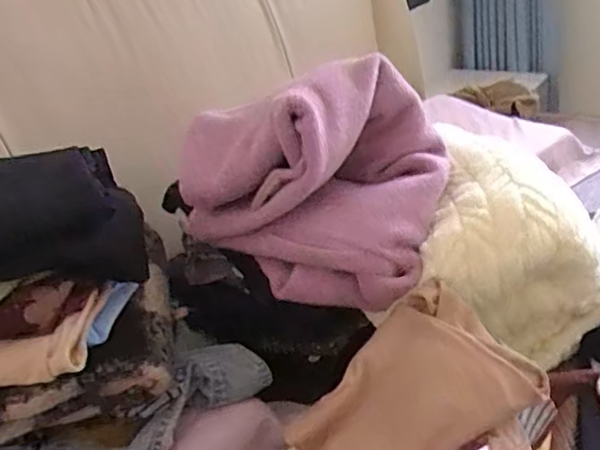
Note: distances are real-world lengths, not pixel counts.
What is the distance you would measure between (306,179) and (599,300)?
0.42 m

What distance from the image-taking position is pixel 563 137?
45.16 inches

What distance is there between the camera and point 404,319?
578mm

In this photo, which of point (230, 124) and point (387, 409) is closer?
point (387, 409)

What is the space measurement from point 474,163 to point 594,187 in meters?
0.56

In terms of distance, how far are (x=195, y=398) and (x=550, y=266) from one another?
414 millimetres

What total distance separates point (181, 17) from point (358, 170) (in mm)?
477

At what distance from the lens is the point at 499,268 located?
1.920 ft

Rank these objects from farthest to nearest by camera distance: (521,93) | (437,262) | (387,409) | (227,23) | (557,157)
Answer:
(521,93) > (557,157) > (227,23) > (437,262) > (387,409)

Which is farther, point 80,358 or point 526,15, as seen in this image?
point 526,15

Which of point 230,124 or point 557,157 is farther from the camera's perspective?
point 557,157

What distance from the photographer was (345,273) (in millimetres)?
609

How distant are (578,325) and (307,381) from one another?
14.16 inches

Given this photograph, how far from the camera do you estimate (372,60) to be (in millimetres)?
641

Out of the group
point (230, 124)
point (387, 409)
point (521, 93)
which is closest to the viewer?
point (387, 409)

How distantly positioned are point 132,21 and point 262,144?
493mm

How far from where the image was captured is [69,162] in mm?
631

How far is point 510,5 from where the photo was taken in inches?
79.33

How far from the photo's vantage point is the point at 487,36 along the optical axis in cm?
206.3

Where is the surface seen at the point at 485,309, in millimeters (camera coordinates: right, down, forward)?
(197, 90, 604)

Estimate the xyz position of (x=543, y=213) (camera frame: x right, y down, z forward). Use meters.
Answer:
(0.261, -0.012, 0.600)

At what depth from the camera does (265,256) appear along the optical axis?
65.1cm

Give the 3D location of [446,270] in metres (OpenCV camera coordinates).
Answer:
(0.153, 0.048, 0.595)
